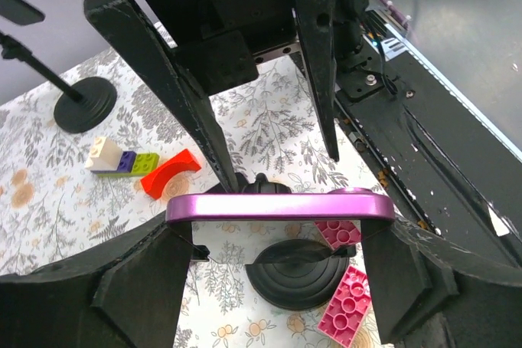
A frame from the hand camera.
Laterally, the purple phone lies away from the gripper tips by 0.013 m left.
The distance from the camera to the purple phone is 0.107 m.
